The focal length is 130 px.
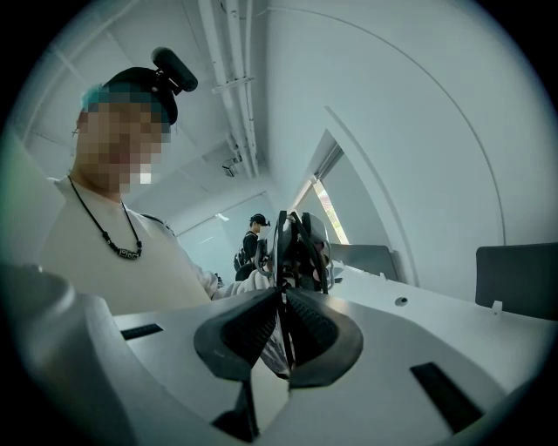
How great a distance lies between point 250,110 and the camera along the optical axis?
1331 mm

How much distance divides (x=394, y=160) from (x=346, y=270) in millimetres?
981

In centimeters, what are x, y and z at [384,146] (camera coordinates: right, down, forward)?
(47.1, -34.4, 44.8)

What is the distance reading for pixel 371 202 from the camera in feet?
2.812

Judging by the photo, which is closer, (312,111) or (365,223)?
(312,111)

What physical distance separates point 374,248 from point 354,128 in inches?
26.95

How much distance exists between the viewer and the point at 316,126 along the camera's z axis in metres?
0.815

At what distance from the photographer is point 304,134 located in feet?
3.276

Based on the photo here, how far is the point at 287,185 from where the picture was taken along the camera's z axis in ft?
7.060

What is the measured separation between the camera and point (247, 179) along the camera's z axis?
2.946 m

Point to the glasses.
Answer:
[298, 247]

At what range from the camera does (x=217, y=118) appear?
1732 millimetres

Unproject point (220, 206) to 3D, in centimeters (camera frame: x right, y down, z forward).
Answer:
(-139.0, -39.2, 286.3)

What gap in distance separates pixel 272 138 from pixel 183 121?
1449 mm

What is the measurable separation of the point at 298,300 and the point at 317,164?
4.456 ft

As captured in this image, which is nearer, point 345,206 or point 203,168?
point 345,206

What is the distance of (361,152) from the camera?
1.890 feet
